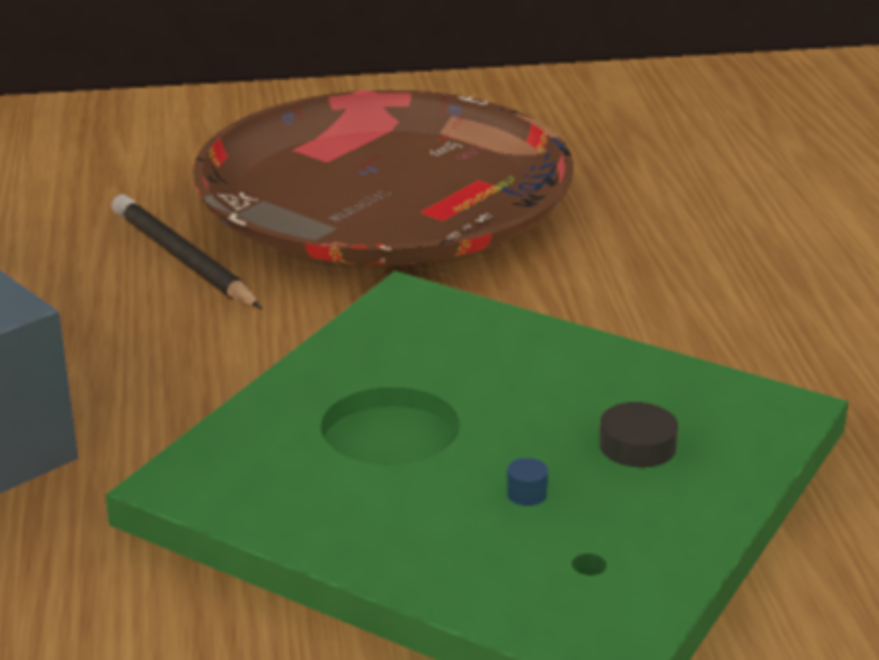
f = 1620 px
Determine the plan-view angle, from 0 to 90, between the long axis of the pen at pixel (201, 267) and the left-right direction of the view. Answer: 53 deg
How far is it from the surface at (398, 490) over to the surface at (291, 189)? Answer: 20 centimetres
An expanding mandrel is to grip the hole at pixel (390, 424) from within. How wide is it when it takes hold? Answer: 4 centimetres
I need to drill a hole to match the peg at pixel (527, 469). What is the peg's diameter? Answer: 1 centimetre
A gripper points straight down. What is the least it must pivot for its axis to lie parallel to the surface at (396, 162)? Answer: 90 deg
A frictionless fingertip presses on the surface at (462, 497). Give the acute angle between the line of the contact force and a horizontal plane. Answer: 90 deg
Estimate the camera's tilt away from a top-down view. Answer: 60 deg
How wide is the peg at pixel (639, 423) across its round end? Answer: 2 centimetres
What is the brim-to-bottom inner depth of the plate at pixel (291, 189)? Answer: 1 centimetre
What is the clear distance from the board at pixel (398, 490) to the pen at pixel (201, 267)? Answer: 3 centimetres
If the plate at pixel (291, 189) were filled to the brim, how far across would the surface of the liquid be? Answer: 13 centimetres
